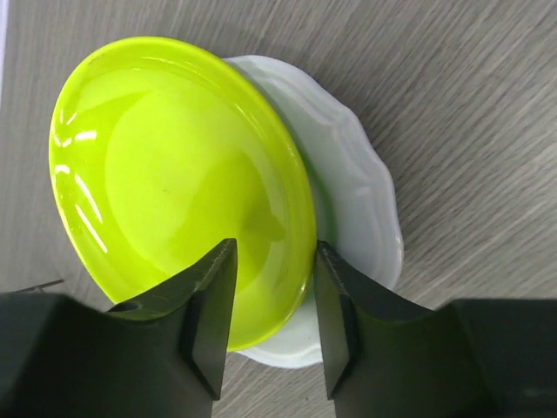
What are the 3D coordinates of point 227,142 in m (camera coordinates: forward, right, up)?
(0.147, -0.023, 0.029)

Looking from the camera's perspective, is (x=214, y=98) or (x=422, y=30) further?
(x=214, y=98)

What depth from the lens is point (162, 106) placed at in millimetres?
156

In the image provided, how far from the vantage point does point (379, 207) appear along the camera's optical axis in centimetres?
12.8

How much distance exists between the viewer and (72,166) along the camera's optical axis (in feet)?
0.618

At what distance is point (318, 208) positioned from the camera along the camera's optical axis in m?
0.140

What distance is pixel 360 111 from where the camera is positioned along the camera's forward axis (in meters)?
0.137

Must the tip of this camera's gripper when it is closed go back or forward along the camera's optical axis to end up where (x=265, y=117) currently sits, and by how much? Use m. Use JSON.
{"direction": "back", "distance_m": 0.018}

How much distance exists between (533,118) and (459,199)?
0.035 m

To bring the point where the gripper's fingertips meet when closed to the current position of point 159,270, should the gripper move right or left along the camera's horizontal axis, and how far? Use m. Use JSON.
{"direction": "left", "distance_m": 0.064}

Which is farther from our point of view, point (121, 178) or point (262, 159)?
point (121, 178)

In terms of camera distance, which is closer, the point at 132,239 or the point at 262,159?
the point at 262,159

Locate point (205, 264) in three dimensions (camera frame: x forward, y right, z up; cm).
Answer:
(10.9, -2.4, -1.8)

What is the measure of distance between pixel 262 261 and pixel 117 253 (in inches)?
3.78

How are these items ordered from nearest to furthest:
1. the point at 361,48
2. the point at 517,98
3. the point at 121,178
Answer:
the point at 517,98
the point at 361,48
the point at 121,178

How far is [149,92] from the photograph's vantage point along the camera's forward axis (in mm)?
156

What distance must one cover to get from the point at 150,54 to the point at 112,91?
1.29 inches

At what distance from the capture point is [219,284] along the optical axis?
0.342 feet

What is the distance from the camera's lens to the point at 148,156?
0.562 ft

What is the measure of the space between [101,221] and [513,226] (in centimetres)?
20.2

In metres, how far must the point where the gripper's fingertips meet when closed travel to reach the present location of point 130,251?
0.095

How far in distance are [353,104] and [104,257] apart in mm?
162

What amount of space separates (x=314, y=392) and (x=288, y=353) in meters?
0.048

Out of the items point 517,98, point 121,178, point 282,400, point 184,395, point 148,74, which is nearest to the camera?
point 184,395

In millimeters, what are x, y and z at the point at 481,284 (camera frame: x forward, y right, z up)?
(131, 78, -29)

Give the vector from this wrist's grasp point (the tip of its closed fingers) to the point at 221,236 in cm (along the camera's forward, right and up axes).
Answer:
(1.6, -2.5, 0.5)

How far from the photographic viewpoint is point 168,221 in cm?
17.8
